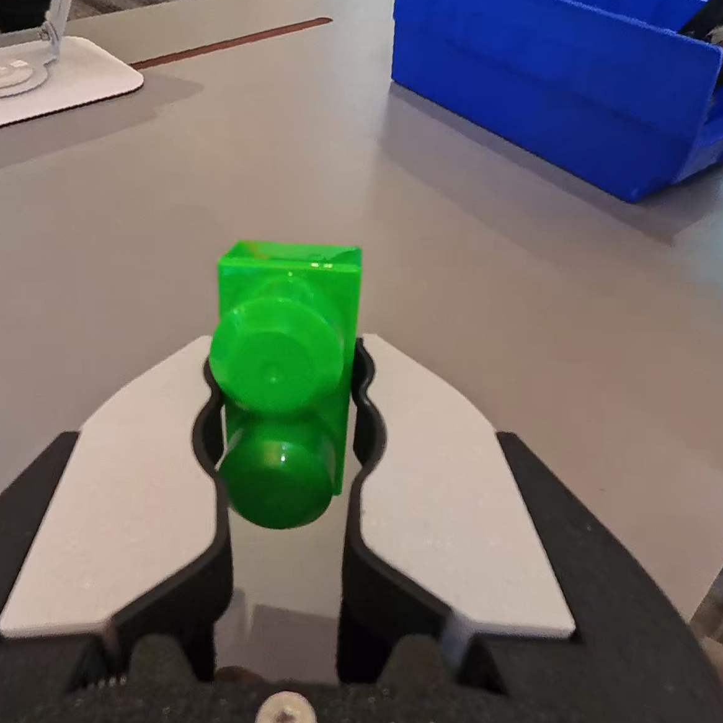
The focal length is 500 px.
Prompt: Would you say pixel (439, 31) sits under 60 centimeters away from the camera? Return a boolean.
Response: True

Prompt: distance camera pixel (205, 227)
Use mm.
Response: Around 324 millimeters.

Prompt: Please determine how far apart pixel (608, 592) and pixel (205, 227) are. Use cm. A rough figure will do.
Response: Best guess: 31 centimeters.

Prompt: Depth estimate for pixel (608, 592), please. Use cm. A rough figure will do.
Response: Approximately 7 centimeters.

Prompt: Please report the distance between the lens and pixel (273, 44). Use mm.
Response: Pixel (273, 44) sits about 557 millimeters away.

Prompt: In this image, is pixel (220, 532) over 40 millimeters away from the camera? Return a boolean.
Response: True

